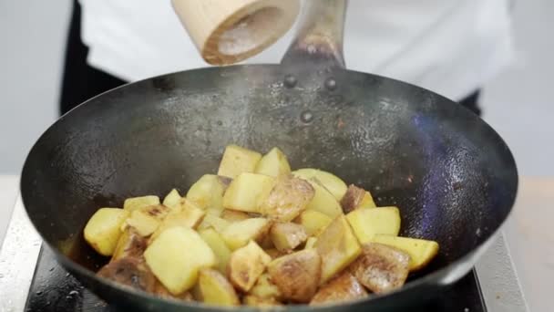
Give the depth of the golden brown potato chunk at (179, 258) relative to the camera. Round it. 61 centimeters
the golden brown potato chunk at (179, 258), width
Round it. 4 centimeters
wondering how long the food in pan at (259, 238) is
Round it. 22 centimeters
